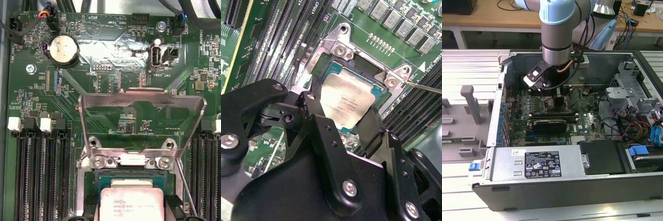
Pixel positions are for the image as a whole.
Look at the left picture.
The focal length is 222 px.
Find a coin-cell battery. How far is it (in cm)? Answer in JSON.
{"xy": [62, 50], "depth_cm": 15.8}
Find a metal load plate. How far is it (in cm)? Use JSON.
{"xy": [109, 97], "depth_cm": 16.2}
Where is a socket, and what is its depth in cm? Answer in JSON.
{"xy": [130, 173], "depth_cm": 15.7}
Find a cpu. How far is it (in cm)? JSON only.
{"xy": [132, 211], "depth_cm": 14.5}
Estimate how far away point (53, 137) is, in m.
0.157
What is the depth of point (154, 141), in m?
0.163
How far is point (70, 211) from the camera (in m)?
0.158
